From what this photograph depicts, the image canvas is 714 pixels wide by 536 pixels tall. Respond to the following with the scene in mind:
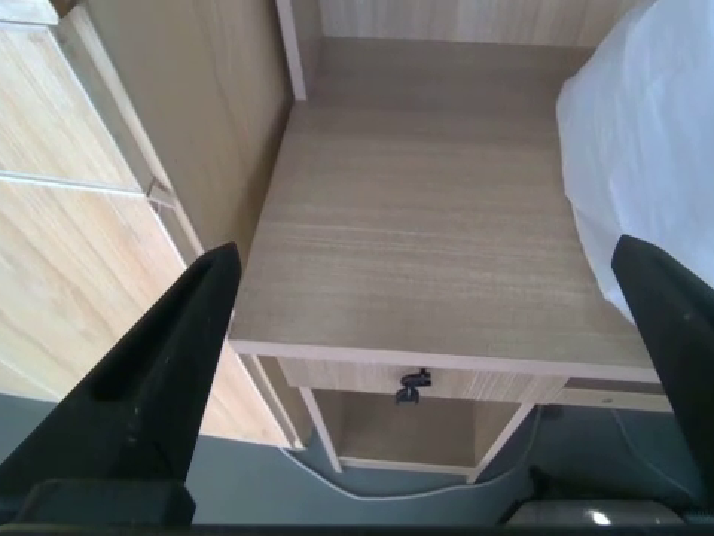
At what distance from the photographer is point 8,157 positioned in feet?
1.165

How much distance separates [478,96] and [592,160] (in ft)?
0.666

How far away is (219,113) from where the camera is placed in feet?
1.432

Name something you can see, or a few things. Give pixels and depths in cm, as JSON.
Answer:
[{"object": "bag", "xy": [677, 164], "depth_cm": 35.5}]

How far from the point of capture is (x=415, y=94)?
59.2 centimetres

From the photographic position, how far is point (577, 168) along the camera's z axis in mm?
452

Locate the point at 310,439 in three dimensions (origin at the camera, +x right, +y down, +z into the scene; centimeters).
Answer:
(-9.8, 36.7, 104.2)

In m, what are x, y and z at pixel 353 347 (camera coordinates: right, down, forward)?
(-0.002, 0.065, 0.400)

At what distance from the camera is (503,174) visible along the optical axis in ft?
1.679

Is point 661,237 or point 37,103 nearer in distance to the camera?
point 37,103

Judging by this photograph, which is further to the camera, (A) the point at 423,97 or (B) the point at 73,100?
(A) the point at 423,97

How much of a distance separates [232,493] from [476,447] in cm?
50.4

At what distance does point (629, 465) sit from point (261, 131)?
3.243 ft

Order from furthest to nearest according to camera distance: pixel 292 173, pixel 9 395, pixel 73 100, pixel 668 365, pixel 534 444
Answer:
pixel 9 395
pixel 534 444
pixel 292 173
pixel 73 100
pixel 668 365

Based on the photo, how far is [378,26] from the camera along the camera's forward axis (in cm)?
64.4

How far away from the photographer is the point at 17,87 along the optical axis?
0.974ft

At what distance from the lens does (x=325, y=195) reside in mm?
498

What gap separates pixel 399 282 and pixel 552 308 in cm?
13.5
